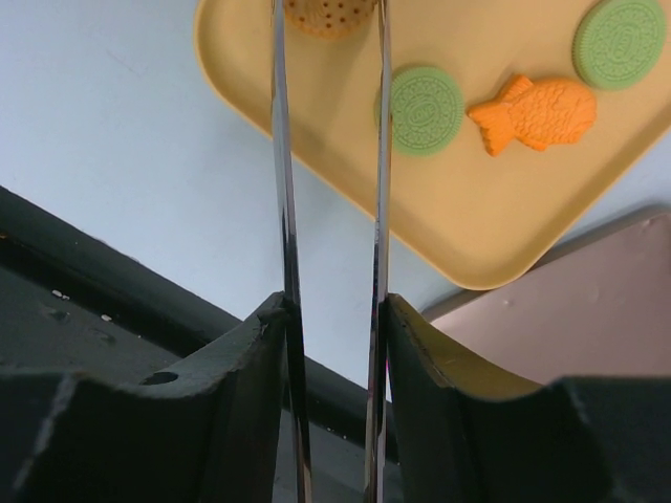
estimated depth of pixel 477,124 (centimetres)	21
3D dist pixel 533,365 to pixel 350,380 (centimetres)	13
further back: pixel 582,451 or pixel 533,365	pixel 533,365
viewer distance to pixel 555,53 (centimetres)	21
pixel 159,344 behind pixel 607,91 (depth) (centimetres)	4
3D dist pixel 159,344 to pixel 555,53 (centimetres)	28
